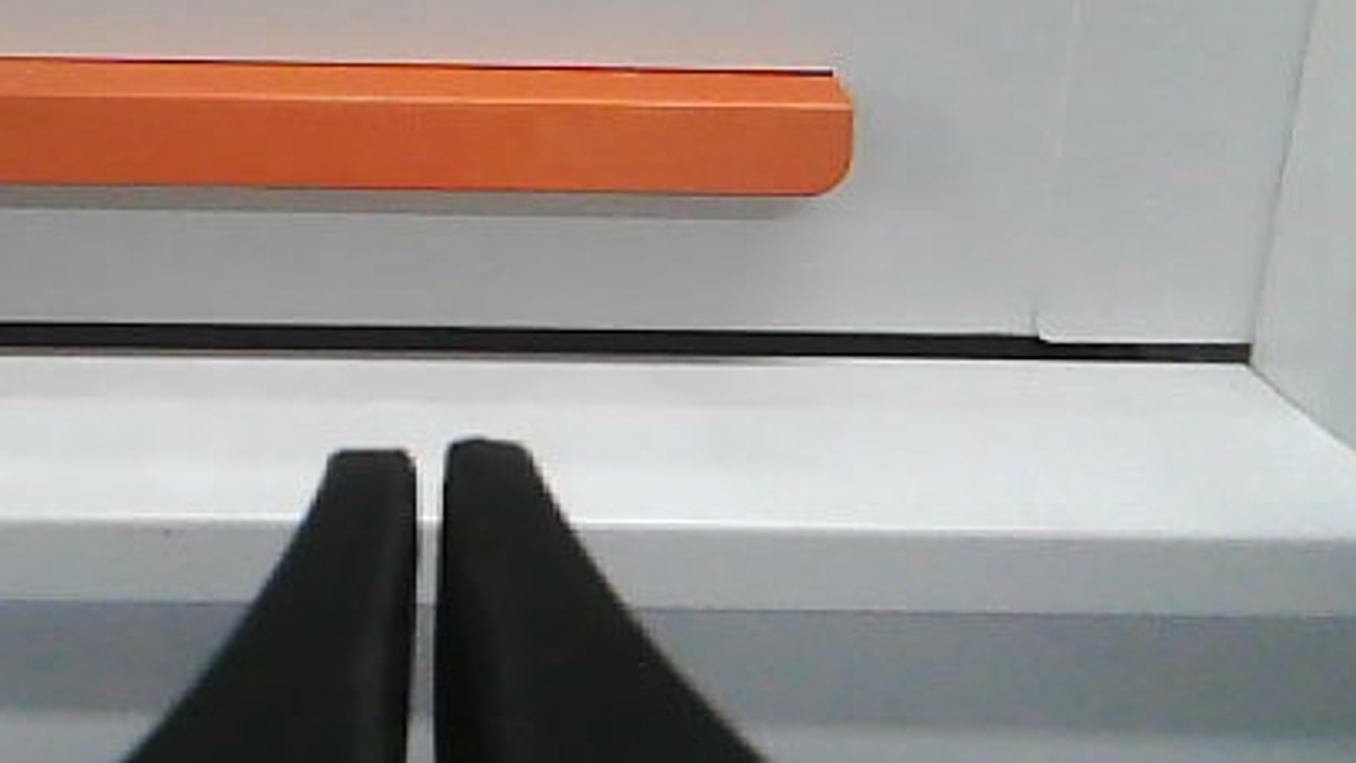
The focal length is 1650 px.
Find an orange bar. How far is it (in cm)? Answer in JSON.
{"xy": [98, 124], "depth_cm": 35.9}
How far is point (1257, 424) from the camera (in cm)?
37.0
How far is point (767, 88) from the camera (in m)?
0.367
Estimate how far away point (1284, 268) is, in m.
0.381
